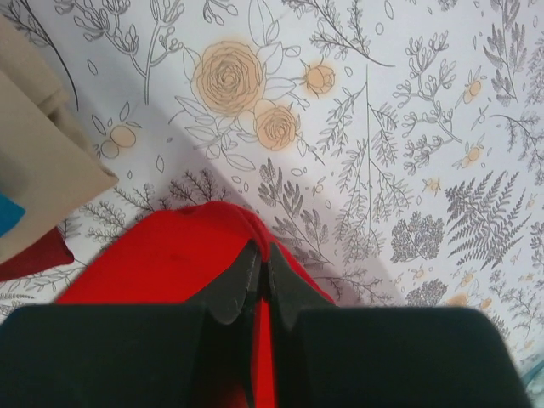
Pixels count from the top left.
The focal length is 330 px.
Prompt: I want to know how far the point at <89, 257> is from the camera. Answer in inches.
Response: Approximately 7.8 inches

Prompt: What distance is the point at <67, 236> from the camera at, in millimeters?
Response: Approximately 188 millimeters

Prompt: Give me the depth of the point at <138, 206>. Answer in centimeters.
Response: Approximately 19.6 centimeters

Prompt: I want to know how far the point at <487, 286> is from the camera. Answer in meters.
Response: Approximately 0.384 meters

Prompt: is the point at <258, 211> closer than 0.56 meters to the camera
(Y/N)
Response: Y

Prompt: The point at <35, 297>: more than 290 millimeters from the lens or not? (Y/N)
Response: N

